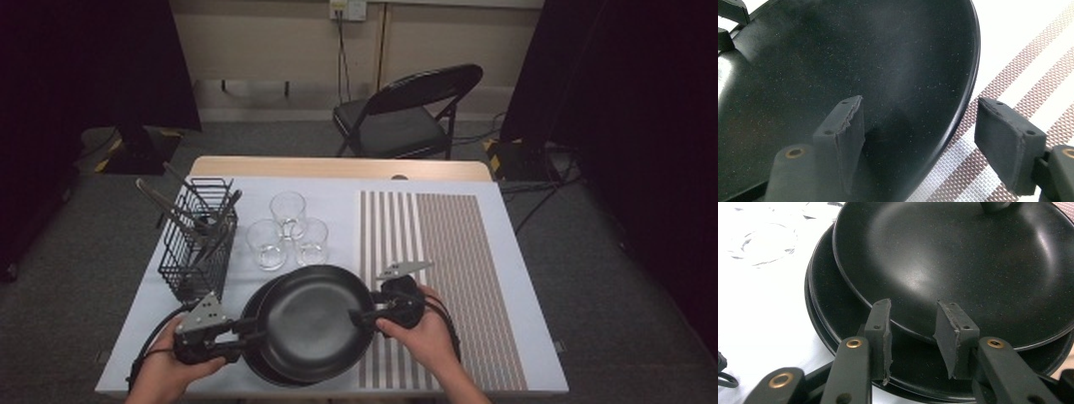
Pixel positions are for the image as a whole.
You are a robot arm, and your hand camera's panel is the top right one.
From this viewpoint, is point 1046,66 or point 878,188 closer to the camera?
point 878,188

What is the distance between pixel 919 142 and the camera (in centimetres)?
10.2

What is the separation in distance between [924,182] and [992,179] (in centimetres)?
4.1

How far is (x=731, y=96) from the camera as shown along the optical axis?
176 mm

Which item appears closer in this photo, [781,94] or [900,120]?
[900,120]

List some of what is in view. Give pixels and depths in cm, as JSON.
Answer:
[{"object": "striped placemat", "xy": [1036, 70], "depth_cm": 14.3}]

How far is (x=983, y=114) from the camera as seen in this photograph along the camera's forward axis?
0.092 metres

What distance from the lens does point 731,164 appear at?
0.149 meters

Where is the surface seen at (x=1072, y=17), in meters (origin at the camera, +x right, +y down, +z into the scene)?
(0.132, -0.062, 0.152)

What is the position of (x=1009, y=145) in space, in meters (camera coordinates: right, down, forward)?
(0.041, 0.016, 0.075)

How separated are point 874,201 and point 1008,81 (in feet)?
0.394

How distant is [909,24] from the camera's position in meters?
0.127

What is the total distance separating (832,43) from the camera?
0.561ft

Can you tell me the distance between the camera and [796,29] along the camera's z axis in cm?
19.5

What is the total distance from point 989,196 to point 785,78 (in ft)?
0.558

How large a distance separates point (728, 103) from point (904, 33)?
0.509 ft

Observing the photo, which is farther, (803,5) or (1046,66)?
(803,5)

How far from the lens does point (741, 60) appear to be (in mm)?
189
